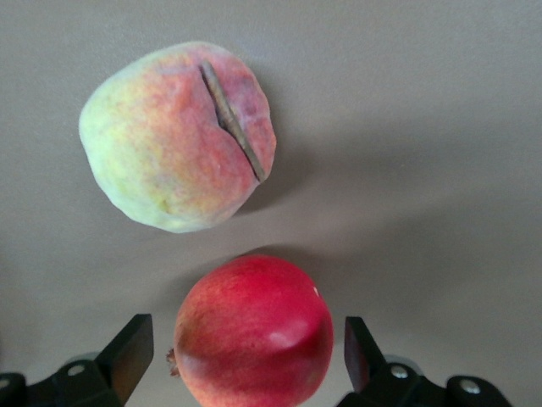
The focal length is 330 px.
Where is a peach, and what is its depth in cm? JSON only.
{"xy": [166, 161], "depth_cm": 10.8}
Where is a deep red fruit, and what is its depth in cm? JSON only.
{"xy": [252, 345], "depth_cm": 13.5}
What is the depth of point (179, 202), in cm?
11.6
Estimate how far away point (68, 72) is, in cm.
17.4
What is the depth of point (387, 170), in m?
0.183
